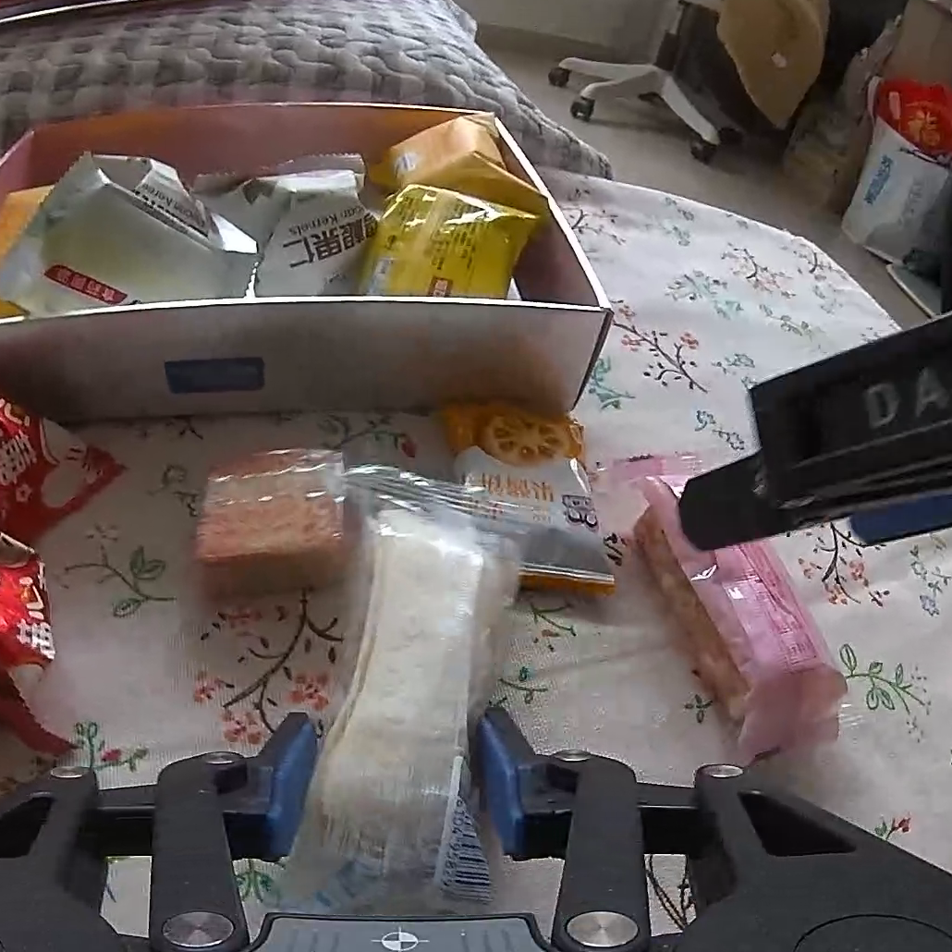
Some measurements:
If the camera's view of one object were obstructed by the other after lining them up, which would be doing the obstructing, the office chair at [677, 34] or the white rice-cake pack at [420, 663]? Answer in JSON.
Answer: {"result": "the white rice-cake pack"}
If pixel rows were numbered from the bottom of the photo upward, which of the white rice-cake pack at [420, 663] or the office chair at [677, 34] would sit on a higher-numbered row? Answer in JSON.
Answer: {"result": "the office chair"}
From which side of the photo should a sideways-moving cover start so that the brown cake at [274, 519] stays visible longer than the office chair at [677, 34], left or right? Answer in JSON.
Answer: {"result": "right"}
Which way, right or left, is the wrong direction to pan the camera to centre the pink pack at [742, 617]? Answer in JSON.
Answer: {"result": "left"}
If a pan meant to centre the office chair at [677, 34] went the wrong way, which edge of the view would the office chair at [677, 34] drift toward, left or right? Answer in JSON.
Answer: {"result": "right"}
If something were placed exactly halfway between the pink pack at [742, 617] and the brown cake at [274, 519], would it appear to the left of the pink pack at [742, 617]? Answer in JSON.
Answer: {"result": "yes"}
